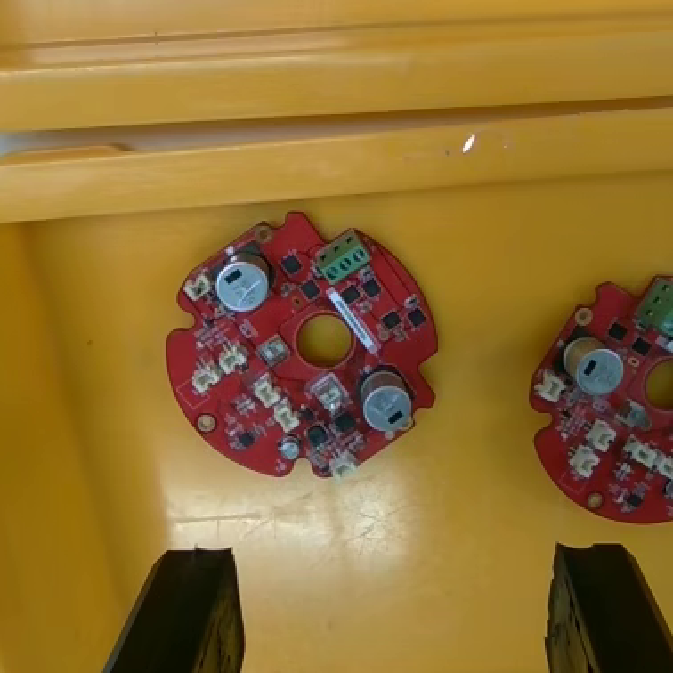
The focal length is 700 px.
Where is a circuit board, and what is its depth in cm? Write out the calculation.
Pixel: (243, 372)
Opposite edges: (194, 425), (408, 274)
Size in the image = sqrt((408 - 194)^2 + (425 - 274)^2) = 262 px
Physical size ≈ 9.2 cm
Depth = focal length * physical size / size in the image = 700 * 9.2 / 262 = 24.6 cm
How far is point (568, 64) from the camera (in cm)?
16.1
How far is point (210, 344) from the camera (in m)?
0.237
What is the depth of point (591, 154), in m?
0.167
